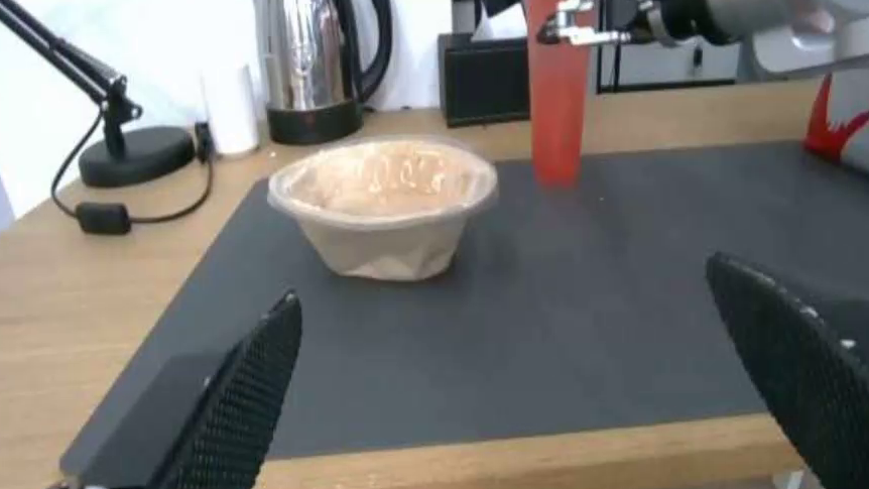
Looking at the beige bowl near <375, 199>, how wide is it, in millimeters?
174 mm
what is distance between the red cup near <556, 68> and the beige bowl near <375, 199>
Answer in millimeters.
226 mm
